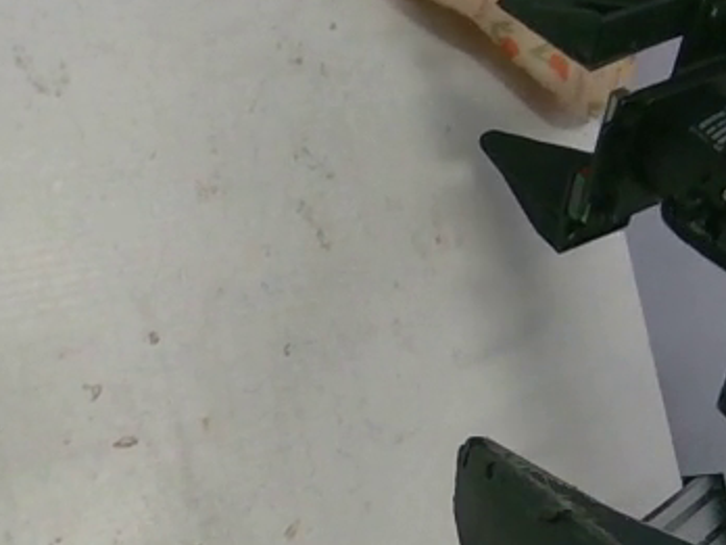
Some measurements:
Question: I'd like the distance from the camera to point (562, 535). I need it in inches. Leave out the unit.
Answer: 4.1

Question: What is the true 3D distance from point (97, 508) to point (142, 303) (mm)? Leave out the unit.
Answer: 84

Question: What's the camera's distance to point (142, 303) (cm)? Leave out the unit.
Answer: 35.3

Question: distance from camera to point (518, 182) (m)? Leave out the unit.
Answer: 0.545

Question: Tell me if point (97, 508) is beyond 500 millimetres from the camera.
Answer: no

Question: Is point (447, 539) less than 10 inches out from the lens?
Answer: no

